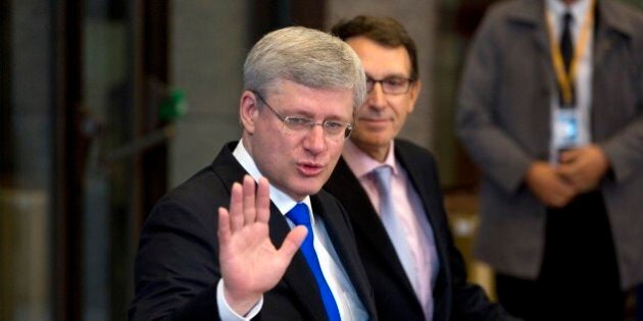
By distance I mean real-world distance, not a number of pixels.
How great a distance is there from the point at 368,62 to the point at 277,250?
200 cm

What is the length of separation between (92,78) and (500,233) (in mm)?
1572

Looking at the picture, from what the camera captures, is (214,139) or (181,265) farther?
(214,139)

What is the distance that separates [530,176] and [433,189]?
2.42 m

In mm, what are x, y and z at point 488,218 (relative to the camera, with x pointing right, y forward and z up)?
(604, 9789, -211)

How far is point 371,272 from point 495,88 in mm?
3650

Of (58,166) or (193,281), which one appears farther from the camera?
(58,166)

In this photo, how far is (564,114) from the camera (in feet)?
30.8

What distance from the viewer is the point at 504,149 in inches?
373

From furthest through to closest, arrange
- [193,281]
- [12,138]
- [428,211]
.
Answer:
[12,138] > [428,211] > [193,281]

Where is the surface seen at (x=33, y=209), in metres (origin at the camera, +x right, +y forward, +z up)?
(-1.00, 9.36, -0.17)

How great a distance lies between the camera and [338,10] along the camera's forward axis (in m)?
9.87

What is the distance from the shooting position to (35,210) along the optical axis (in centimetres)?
936

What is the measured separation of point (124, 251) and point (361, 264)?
168 inches

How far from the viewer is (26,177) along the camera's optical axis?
9.27 meters

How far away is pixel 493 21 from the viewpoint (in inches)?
388

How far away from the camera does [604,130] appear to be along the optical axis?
951cm

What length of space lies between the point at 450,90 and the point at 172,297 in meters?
10.2

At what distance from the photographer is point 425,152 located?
7.14 meters

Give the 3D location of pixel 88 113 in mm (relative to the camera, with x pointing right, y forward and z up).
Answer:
(-792, 9180, 159)

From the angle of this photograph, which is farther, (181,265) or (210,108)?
(210,108)

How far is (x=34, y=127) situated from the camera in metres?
9.18

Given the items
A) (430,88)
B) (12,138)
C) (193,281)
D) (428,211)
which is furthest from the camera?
(430,88)
